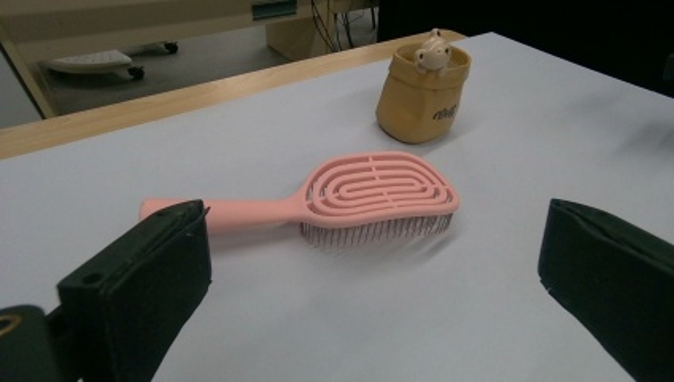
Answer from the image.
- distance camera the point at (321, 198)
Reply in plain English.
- Approximately 9.6 in.
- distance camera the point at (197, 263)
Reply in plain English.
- Approximately 3.1 in.
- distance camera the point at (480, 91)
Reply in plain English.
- Approximately 17.8 in.
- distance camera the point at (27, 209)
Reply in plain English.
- Approximately 10.0 in.
